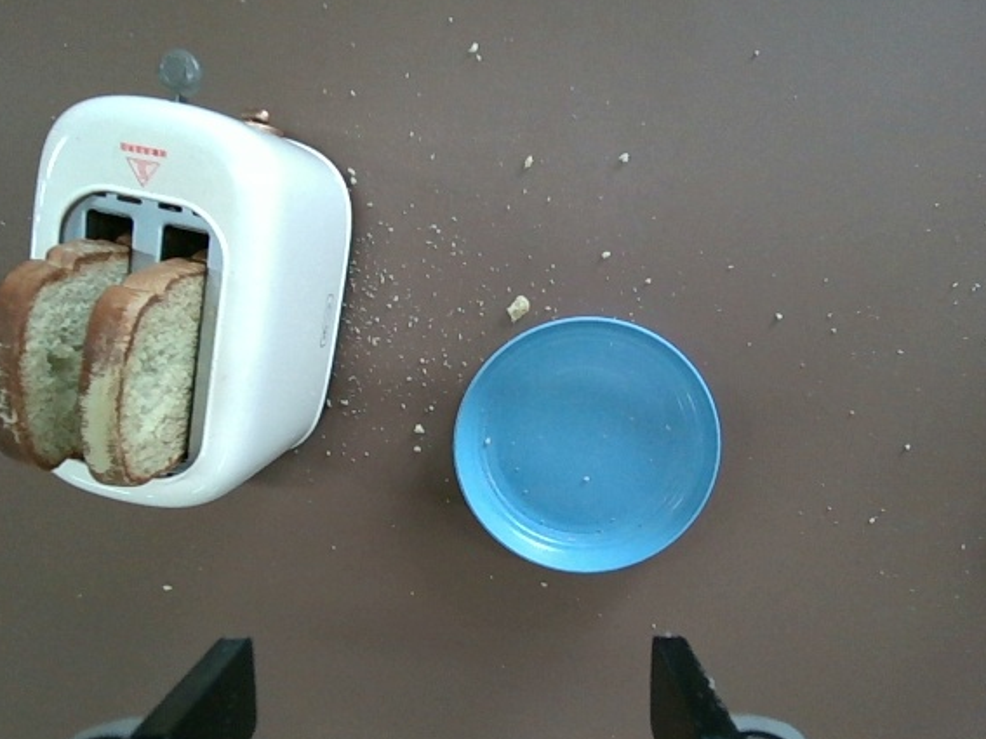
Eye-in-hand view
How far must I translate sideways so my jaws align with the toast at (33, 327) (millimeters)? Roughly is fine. left: 197 millimeters
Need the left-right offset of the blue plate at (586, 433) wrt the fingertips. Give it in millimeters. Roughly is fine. right: 78 millimeters
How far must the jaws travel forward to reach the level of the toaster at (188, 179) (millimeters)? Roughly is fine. about 190 millimeters
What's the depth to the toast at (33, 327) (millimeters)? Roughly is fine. about 299 millimeters
